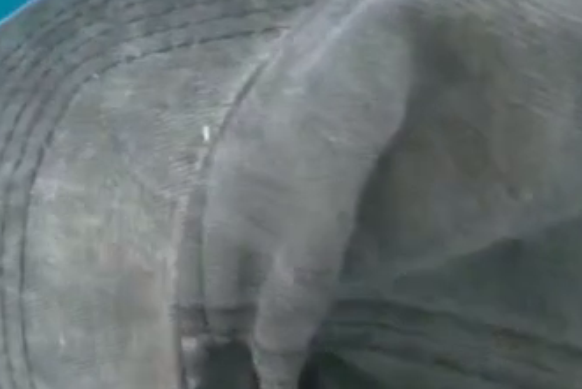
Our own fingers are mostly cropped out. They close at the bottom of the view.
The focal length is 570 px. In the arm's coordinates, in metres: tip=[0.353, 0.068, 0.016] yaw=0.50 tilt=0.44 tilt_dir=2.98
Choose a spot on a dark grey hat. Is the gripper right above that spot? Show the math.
Dark grey hat: at (378, 206)
Going straight down, the gripper lands at: (289, 374)
Gap right in the image ≈ 0.016 m
Gap up in the image ≈ 0.033 m
Image right, in the arm's axes = (cos(yaw), sin(yaw)) = (cos(0.50), sin(0.50)) = (0.878, 0.479)
Image up, in the arm's axes = (-sin(yaw), cos(yaw)) = (-0.479, 0.878)
Move = gap right × image right + gap up × image up = 0.016 × (0.878, 0.479) + 0.033 × (-0.479, 0.878) = (-0.002, 0.037) m
Goal = tip + move = (0.353, 0.068) + (-0.002, 0.037) = (0.351, 0.105) m
Distance to move = √((-0.002)² + 0.037²) = 0.037 m
Lined up (within 0.02 m)? 0.037 ≥ 0.02, so no
